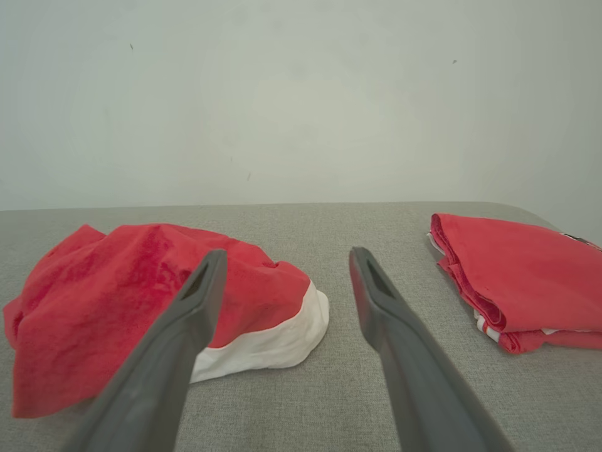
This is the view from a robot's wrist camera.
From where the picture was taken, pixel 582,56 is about 54 cm away.
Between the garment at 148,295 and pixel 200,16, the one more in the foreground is the garment at 148,295.
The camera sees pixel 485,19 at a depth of 53 cm.
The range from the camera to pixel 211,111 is 61 cm.
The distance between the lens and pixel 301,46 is 56 cm.
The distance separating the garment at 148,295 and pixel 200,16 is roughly 55 cm.
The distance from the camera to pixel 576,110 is 58 cm.
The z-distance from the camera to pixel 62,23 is 55 cm.
